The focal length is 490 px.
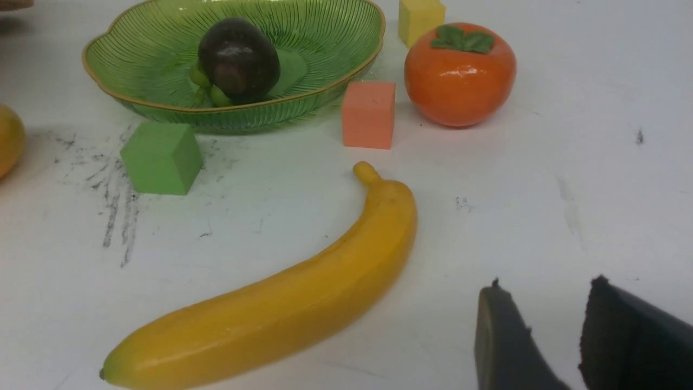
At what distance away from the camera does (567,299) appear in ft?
0.842

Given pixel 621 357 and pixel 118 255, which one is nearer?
pixel 621 357

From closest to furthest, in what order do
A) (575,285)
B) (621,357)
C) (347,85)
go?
(621,357) < (575,285) < (347,85)

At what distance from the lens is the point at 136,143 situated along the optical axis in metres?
0.316

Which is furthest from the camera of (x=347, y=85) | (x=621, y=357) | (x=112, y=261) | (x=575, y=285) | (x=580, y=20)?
(x=580, y=20)

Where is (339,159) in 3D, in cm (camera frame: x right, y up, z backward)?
(-1.3, 3.2, -35.0)

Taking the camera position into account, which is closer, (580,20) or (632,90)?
(632,90)

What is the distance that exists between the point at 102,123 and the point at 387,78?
23.9 centimetres

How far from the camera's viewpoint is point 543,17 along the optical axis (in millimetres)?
501

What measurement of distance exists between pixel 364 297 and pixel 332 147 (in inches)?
5.92

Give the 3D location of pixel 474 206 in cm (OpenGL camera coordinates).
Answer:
(7.4, -0.1, -31.0)

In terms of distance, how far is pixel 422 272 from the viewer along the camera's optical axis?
27.3 centimetres

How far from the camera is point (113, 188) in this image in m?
0.337

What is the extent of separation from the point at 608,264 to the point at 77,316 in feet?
0.947

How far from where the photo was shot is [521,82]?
413 mm

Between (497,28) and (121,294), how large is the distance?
1.346ft

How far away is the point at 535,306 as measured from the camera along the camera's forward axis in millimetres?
254

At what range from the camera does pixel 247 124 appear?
0.356 meters

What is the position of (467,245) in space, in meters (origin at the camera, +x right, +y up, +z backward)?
(0.064, -0.024, -0.286)

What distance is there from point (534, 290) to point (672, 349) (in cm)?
18.3

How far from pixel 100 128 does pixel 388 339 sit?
0.293 meters

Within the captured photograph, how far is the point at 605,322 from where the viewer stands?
0.338ft

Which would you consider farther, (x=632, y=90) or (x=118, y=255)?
(x=632, y=90)
